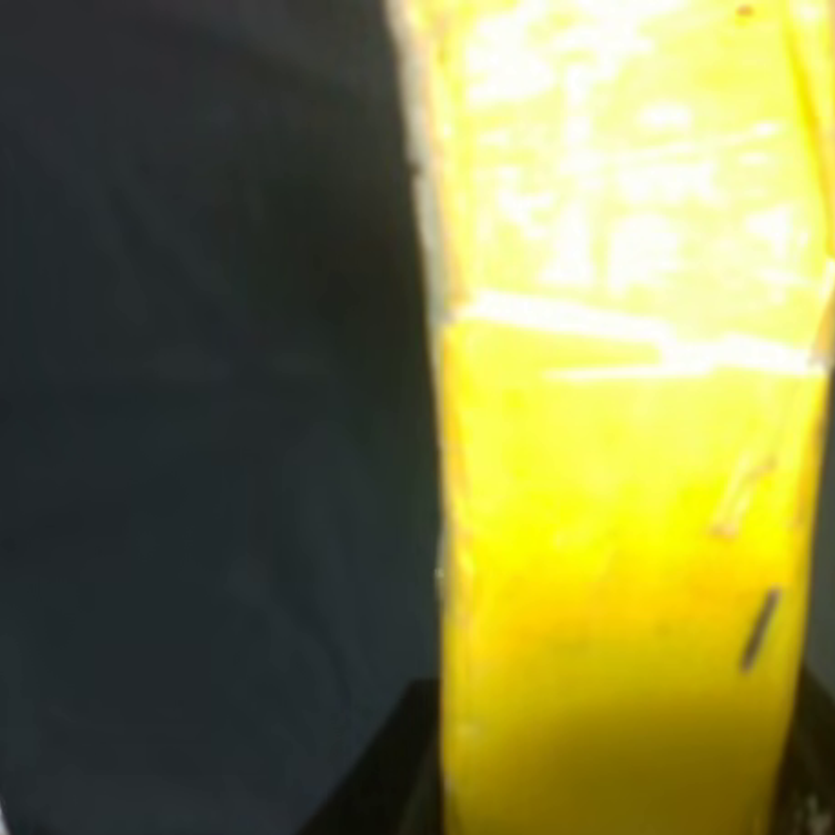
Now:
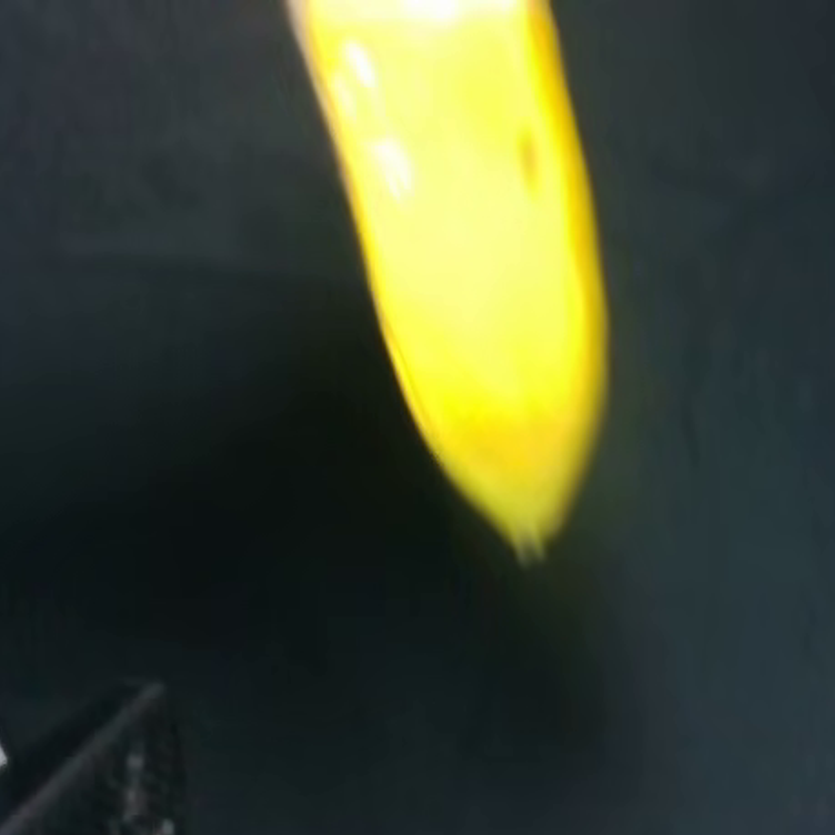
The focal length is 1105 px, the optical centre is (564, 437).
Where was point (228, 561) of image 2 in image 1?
[198, 433]
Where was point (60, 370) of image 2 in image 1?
[8, 129]
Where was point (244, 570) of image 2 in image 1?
[217, 449]
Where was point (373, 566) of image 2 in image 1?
[384, 481]
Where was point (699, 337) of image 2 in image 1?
out of view
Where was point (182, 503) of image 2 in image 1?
[150, 346]
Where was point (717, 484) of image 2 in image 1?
out of view
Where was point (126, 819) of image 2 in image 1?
on the gripper
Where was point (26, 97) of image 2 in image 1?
out of view
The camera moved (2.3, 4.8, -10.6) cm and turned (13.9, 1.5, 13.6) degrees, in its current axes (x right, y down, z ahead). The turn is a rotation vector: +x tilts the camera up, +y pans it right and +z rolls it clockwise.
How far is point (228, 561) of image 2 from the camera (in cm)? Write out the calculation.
In image 1: (198, 433)
Lens distortion: small
With the camera's turn undone = (198, 433) rotated by (-13.9, -1.5, -13.6) degrees = (193, 801)
Shift in y = 801 − 561 = 240 px
Pixels from centre = 801 − 437 = 364 px
Depth = (focal length × move down − pixels from centre × move ahead) / shift = (1105 × 4.8 − 364 × (-10.6)) / 240 = (5304 − (-3858.4)) / 240 = 9162.4 / 240 = 38.2 cm
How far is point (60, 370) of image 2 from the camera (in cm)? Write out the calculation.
In image 1: (8, 129)
Lens distortion: small
With the camera's turn undone = (8, 129) rotated by (-13.9, -1.5, -13.6) degrees = (-41, 540)
Shift in y = 540 − 370 = 170 px
Pixels from centre = 540 − 437 = 103 px
Depth = (focal length × move down − pixels from centre × move ahead) / shift = (1105 × 4.8 − 103 × (-10.6)) / 170 = (5304 − (-1091.8)) / 170 = 6395.8 / 170 = 37.6 cm
